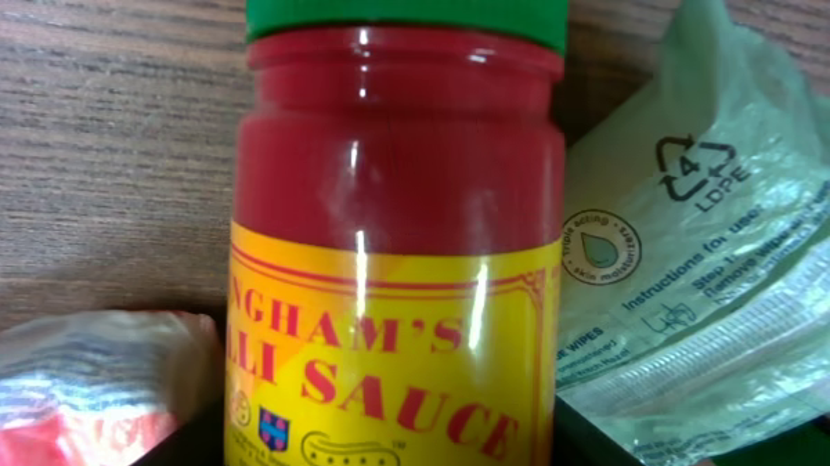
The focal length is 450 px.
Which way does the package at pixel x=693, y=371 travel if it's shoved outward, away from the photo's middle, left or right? right
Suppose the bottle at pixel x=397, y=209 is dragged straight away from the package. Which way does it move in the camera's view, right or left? left
